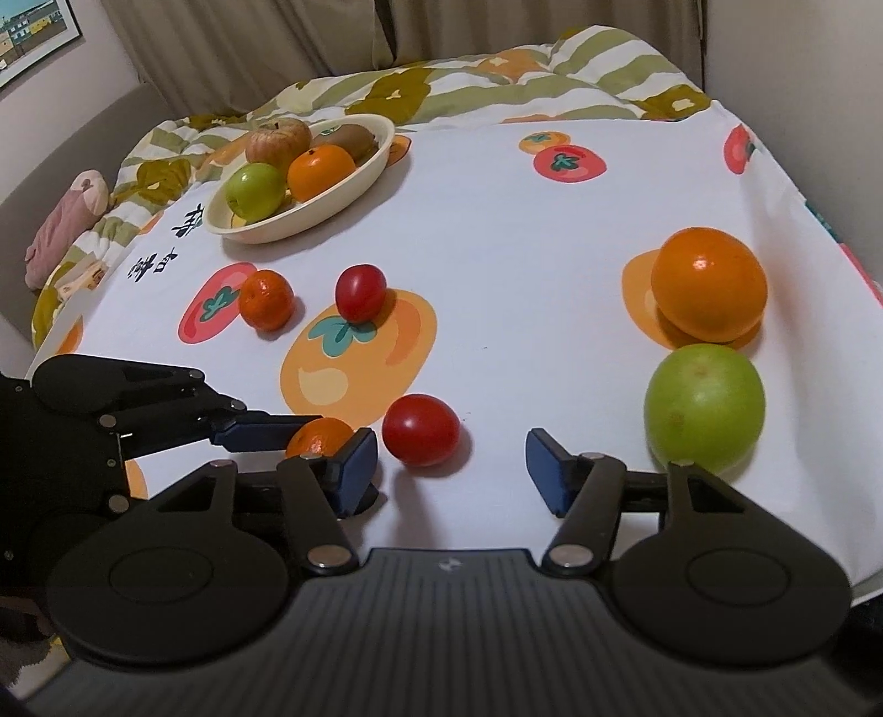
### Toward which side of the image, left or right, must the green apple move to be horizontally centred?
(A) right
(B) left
B

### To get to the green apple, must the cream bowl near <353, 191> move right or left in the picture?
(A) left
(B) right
B

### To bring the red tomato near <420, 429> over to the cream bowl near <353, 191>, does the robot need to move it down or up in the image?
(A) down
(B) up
B

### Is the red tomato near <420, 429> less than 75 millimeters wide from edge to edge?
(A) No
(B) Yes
B

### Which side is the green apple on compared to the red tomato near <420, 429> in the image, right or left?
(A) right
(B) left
A

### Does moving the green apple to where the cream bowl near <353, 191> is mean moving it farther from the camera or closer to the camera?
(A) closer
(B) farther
B

